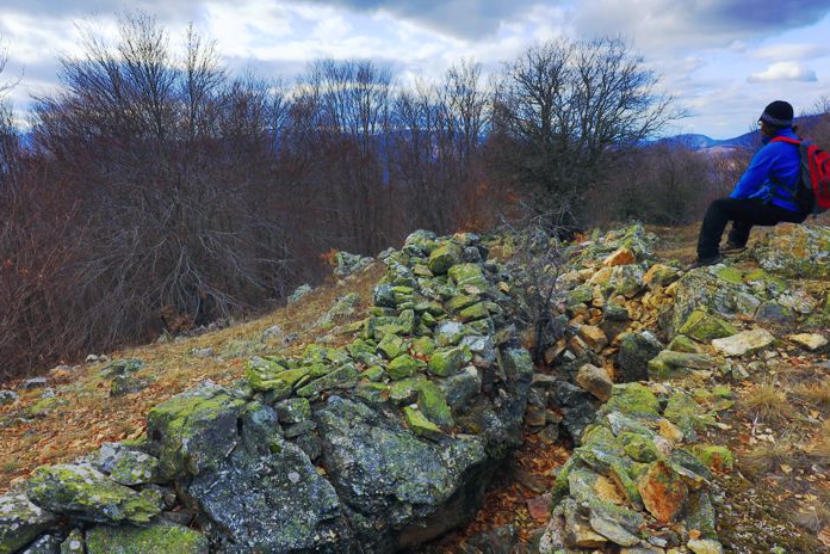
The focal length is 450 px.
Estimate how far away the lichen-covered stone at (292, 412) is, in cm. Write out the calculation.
Edges: (274, 408), (311, 408)
Real span ≈ 32.5 cm
Span in the image = 311 − 274 = 37 px
Depth = focal length × real span ÷ span in the image = 450 × 32.5 ÷ 37 = 395.3 cm
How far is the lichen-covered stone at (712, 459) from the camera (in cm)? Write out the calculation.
Edges: (692, 452), (733, 456)
Real span ≈ 29.6 cm
Span in the image = √((733 − 692)² + (456 − 452)²) = 41 px
Depth = focal length × real span ÷ span in the image = 450 × 29.6 ÷ 41 = 324.9 cm
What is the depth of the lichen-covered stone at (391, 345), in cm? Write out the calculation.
Edges: (385, 334), (405, 352)
Real span ≈ 29.9 cm
Span in the image = √((405 − 385)² + (352 − 334)²) = 27 px
Depth = focal length × real span ÷ span in the image = 450 × 29.9 ÷ 27 = 498.3 cm
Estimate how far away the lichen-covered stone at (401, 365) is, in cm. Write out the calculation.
Edges: (388, 373), (418, 361)
Real span ≈ 33.9 cm
Span in the image = √((418 − 388)² + (373 − 361)²) = 32 px
Depth = focal length × real span ÷ span in the image = 450 × 33.9 ÷ 32 = 476.7 cm
